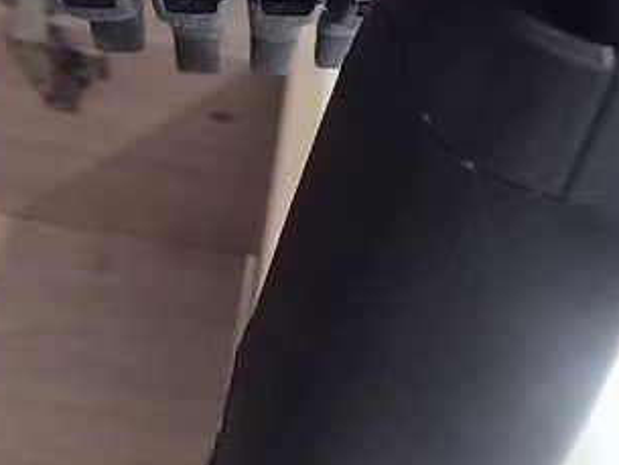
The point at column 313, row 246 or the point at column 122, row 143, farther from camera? the point at column 122, row 143
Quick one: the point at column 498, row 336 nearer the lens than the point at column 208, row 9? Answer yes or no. yes
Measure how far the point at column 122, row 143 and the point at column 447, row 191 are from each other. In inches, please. 14.1 inches
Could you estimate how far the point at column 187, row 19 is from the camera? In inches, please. 5.1 inches
